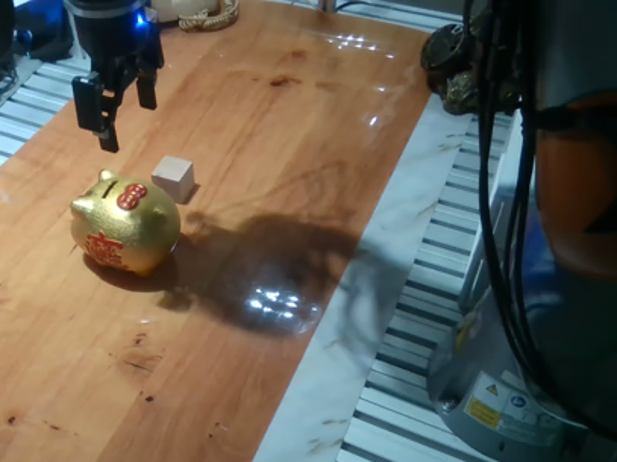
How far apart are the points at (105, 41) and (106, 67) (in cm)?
3.1
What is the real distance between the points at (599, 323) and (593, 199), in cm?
20.8
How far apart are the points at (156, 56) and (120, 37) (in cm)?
11.4
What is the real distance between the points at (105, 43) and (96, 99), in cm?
5.7
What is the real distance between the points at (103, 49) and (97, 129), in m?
0.084
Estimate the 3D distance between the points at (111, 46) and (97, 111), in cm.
6.9
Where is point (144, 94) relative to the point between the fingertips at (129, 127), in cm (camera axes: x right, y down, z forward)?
1.7, -4.3, 1.1
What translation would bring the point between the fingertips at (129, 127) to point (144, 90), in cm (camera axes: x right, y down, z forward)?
1.8, -4.7, 0.6
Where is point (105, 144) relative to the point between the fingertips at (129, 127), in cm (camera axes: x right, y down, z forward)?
-2.2, 2.8, -4.4
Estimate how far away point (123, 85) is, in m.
0.764
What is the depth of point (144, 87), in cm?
84.0
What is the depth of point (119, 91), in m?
0.759
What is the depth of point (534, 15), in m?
0.488
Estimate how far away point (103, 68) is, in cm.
73.6
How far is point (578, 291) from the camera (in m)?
0.537
